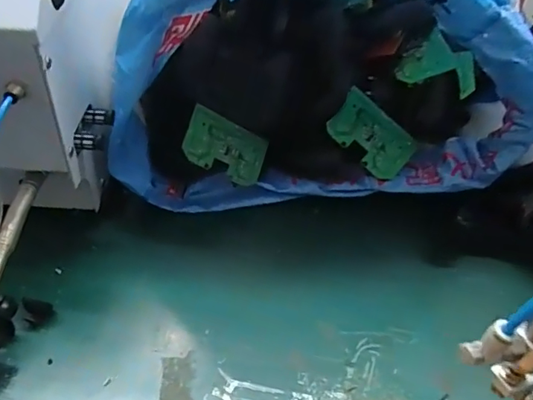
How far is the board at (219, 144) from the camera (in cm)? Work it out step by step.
Opposite edges: (187, 129), (262, 164)
Real span ≈ 8.3 cm
Span in the image = √((262 - 187)² + (164 - 129)²) = 83 px
Focal length ≈ 480 px
Depth = focal length × real span / span in the image = 480 × 8.3 / 83 = 48.0 cm
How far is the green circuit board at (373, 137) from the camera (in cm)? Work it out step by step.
Opposite edges: (340, 108), (403, 166)
Real span ≈ 8.6 cm
Span in the image = √((403 - 340)² + (166 - 108)²) = 86 px
Depth = focal length × real span / span in the image = 480 × 8.6 / 86 = 48.0 cm
